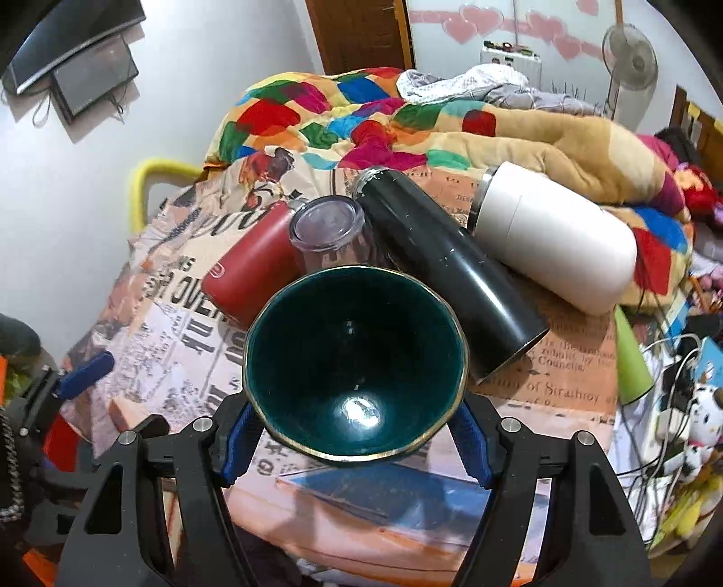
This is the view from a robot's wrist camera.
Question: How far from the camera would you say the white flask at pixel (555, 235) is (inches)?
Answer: About 6 in.

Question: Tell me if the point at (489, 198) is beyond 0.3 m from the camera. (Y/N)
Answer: N

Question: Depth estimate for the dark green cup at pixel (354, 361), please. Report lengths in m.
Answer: 0.13 m or so.

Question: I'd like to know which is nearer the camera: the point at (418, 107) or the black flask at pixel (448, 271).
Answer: Going with the black flask at pixel (448, 271).

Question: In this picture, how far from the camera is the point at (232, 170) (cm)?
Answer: 58 cm from the camera.

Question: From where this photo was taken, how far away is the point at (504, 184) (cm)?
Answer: I'd estimate 17 cm.

